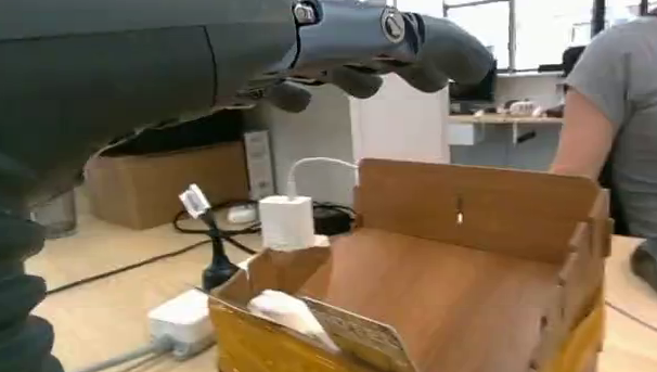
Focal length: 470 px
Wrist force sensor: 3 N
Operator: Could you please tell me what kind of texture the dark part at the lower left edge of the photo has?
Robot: Ridged, with rounded folds
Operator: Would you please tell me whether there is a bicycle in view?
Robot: No, there isn't.
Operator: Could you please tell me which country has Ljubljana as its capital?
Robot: Ljubljana is the capital of Slovenia.
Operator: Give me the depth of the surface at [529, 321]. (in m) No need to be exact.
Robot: It's roughly 0.26 meters from the lens.
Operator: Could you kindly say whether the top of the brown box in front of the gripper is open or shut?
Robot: The top of the brown box is open.
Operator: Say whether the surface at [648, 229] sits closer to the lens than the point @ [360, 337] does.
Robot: No
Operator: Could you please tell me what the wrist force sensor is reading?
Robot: The wrist force sensor is reading 3 N.
